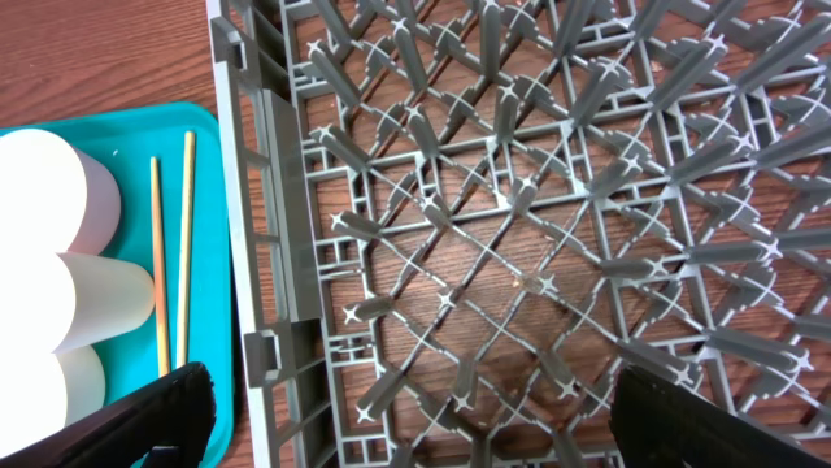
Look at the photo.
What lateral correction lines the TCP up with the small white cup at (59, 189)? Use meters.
To line the gripper up with the small white cup at (59, 189), it needs to move 0.277 m left.

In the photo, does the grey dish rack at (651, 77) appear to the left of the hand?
nope

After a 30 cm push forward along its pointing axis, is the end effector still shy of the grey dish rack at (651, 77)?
nope

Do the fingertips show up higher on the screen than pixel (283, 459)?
Yep.

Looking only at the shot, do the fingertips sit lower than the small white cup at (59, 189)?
Yep.

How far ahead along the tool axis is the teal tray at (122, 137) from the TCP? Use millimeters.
In the gripper's forward direction, the gap from the tips to the teal tray at (122, 137) measures 305 mm.

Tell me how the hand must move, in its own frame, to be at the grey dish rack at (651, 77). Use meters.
In the gripper's own frame, the offset from the fingertips to the grey dish rack at (651, 77) is 0.162 m right, 0.049 m up and 0.233 m forward.

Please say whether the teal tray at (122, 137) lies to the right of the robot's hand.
nope

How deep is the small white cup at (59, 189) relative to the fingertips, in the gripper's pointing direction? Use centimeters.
The approach depth from the fingertips to the small white cup at (59, 189) is about 23.6 cm.

